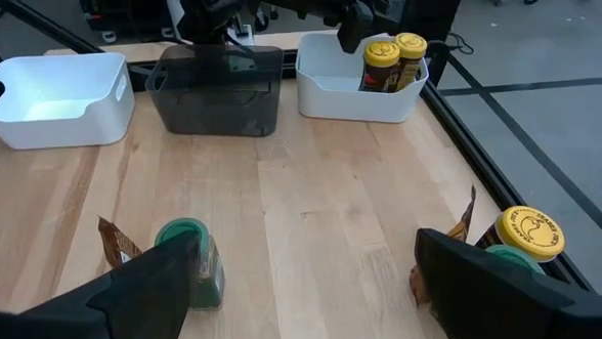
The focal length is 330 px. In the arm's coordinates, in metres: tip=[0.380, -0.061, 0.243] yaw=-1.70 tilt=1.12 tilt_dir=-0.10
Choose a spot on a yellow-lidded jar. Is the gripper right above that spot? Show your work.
Yellow-lidded jar: pixel (523, 228)
Going straight down, the gripper lands: below the image
Gap right in the image: about 0.191 m
Gap up in the image: about 0.104 m
Image right, in the arm's axes = (cos(yaw), sin(yaw)) = (cos(-1.70), sin(-1.70)) = (-0.129, -0.992)
Image up, in the arm's axes = (-sin(yaw), cos(yaw)) = (0.992, -0.129)
Move = gap right * image right + gap up * image up = 0.191 * (-0.129, -0.992) + 0.104 * (0.992, -0.129) = (0.079, -0.203) m
New position = tip + move = (0.380, -0.061) + (0.079, -0.203) = (0.459, -0.264) m
Length of the move = sqrt(0.079^2 + (-0.203)^2) = 0.218 m
Lined up (within 0.02 m)? 0.218 >= 0.02, so no
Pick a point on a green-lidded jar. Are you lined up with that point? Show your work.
Green-lidded jar: pixel (209, 291)
Going straight down, the gripper lands: below the image
Gap right in the image: about -0.083 m
Gap up in the image: about 0.081 m
Image right, in the arm's axes = (cos(yaw), sin(yaw)) = (cos(-1.70), sin(-1.70)) = (-0.129, -0.992)
Image up, in the arm's axes = (-sin(yaw), cos(yaw)) = (0.992, -0.129)
Move = gap right * image right + gap up * image up = -0.083 * (-0.129, -0.992) + 0.081 * (0.992, -0.129) = (0.091, 0.072) m
New position = tip + move = (0.380, -0.061) + (0.091, 0.072) = (0.471, 0.011) m
Length of the move = sqrt(0.091^2 + 0.072^2) = 0.116 m
Lined up (within 0.02 m)? 0.116 >= 0.02, so no
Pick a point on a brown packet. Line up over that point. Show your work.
Brown packet: pixel (121, 249)
Going straight down, the gripper lands: below the image
Gap right in the image: about -0.145 m
Gap up in the image: about 0.088 m
Image right, in the arm's axes = (cos(yaw), sin(yaw)) = (cos(-1.70), sin(-1.70)) = (-0.129, -0.992)
Image up, in the arm's axes = (-sin(yaw), cos(yaw)) = (0.992, -0.129)
Move = gap right * image right + gap up * image up = -0.145 * (-0.129, -0.992) + 0.088 * (0.992, -0.129) = (0.106, 0.132) m
New position = tip + move = (0.380, -0.061) + (0.106, 0.132) = (0.486, 0.071) m
Length of the move = sqrt(0.106^2 + 0.132^2) = 0.169 m
Lined up to begin with (within 0.02 m)? 0.169 >= 0.02, so no
